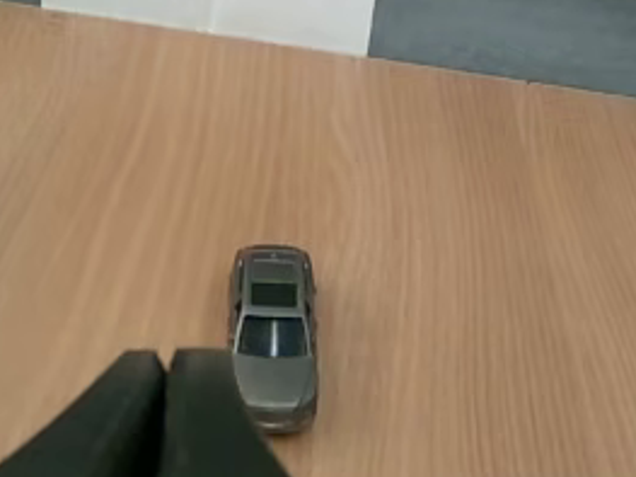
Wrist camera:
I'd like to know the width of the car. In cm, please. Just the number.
2.4
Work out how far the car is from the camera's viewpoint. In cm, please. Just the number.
27.1
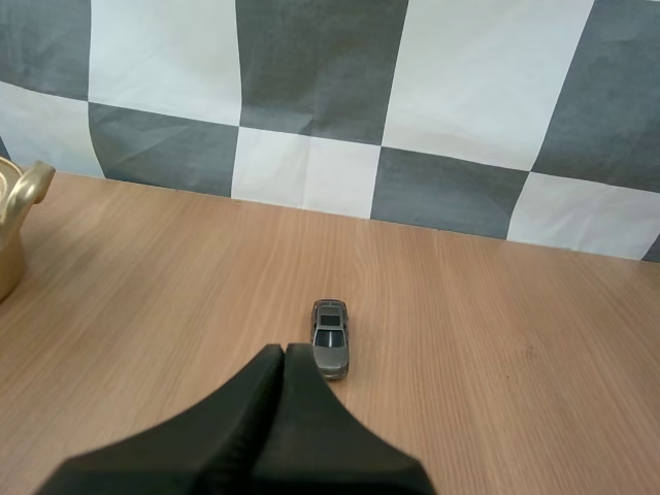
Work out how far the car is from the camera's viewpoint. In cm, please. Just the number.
28.7
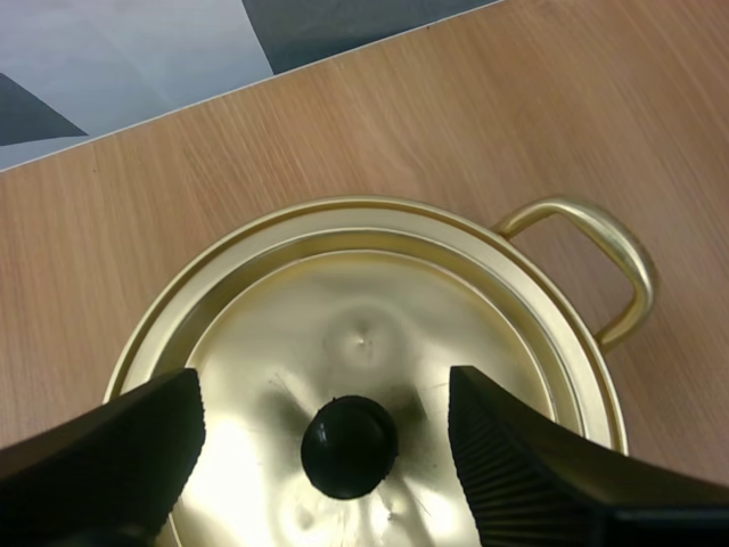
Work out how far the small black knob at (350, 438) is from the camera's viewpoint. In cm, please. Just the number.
11.8
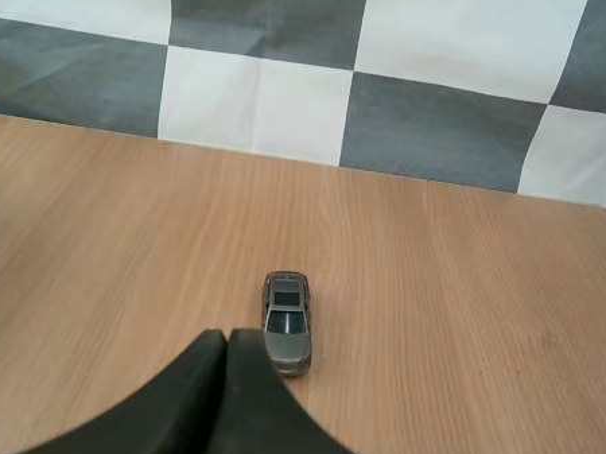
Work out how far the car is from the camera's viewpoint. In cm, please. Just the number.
28.7
